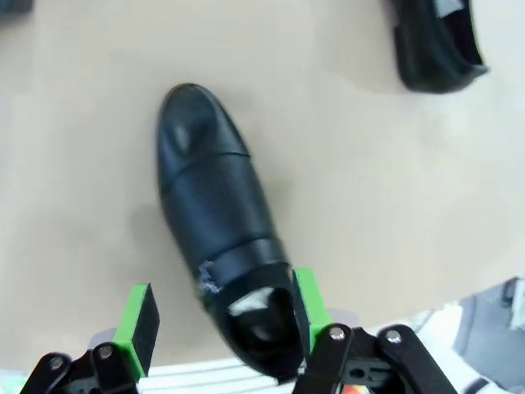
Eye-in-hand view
Measure the width of the glossy black shoe at (213, 201) from the image. I need it in cm. No need to be exact. Digits only. 8
what is distance of the glossy black shoe at (213, 201) to the camera
I need it in cm. No need to be exact. Digits only. 28
